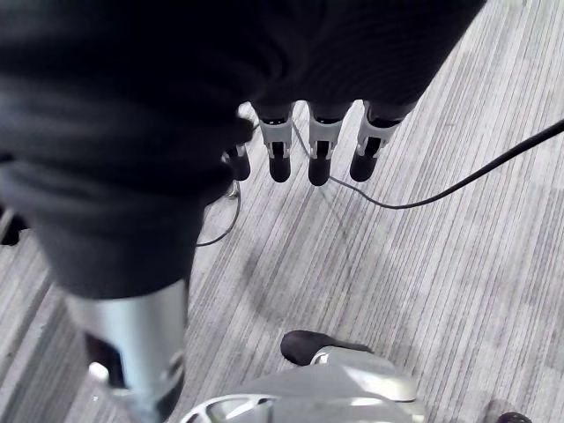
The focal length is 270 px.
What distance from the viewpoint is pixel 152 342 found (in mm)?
72

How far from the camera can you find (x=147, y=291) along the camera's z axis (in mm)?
66

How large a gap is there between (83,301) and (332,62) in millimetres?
85

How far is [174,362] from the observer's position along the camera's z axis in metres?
0.08

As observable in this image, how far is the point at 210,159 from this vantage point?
2.40 inches

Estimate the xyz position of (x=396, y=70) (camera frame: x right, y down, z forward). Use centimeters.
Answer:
(3.4, -4.2, 7.5)

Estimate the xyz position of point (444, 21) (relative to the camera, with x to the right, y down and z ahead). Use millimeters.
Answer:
(39, -46, 61)

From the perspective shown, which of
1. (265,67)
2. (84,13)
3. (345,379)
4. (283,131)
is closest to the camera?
(84,13)

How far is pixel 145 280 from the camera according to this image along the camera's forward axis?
6.4 cm

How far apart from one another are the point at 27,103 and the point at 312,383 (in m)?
0.22

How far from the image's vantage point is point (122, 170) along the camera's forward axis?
0.172ft

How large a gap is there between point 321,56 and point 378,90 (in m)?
0.02

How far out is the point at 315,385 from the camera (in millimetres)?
197

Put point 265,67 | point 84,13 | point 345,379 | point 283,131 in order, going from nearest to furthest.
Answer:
point 84,13, point 265,67, point 283,131, point 345,379

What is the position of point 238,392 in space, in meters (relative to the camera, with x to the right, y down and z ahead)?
(-0.028, 0.131, 0.204)

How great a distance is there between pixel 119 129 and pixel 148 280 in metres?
0.04

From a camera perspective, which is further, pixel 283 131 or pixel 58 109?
pixel 283 131

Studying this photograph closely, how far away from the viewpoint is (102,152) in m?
0.05

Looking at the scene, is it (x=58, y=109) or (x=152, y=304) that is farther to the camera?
(x=152, y=304)

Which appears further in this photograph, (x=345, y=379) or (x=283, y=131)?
(x=345, y=379)

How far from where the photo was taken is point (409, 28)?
62 mm
